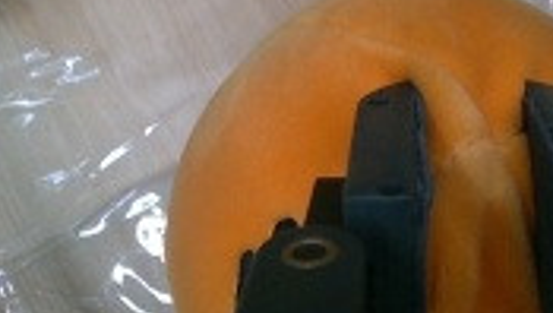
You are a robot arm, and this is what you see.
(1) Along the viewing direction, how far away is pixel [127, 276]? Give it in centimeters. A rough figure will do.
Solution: About 28 cm.
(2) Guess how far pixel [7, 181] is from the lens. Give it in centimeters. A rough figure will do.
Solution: About 29 cm.
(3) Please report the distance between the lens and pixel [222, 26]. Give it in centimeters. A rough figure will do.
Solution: About 27 cm.
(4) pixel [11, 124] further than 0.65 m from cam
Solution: No.
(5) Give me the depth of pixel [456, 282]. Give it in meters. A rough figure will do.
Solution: About 0.09 m.
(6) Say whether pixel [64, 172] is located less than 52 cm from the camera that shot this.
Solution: Yes.
